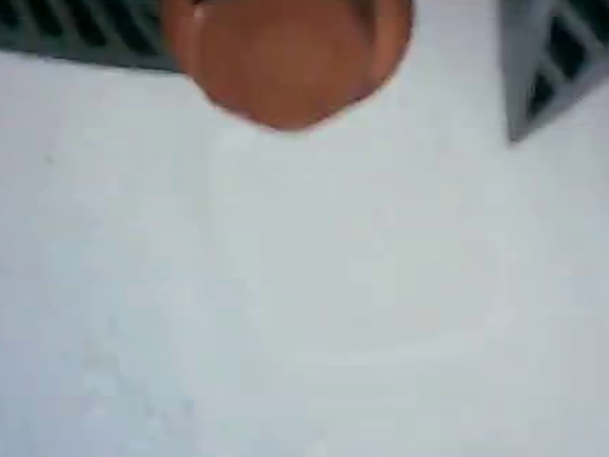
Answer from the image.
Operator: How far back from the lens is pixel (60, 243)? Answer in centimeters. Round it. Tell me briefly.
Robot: Pixel (60, 243) is at a depth of 19 centimeters.
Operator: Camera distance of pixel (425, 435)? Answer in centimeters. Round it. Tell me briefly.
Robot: The distance from the camera to pixel (425, 435) is 20 centimeters.
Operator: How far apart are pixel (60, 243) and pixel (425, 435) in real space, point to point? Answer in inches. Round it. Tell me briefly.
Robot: The straight-line distance between pixel (60, 243) and pixel (425, 435) is 5 inches.
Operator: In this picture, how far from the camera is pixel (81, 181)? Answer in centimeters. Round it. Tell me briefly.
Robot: Looking through the camera, pixel (81, 181) is about 19 centimeters away.
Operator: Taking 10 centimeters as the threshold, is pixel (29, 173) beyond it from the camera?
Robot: yes
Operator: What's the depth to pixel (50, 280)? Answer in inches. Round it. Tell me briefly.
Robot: Measured from the camera, pixel (50, 280) is 7 inches away.
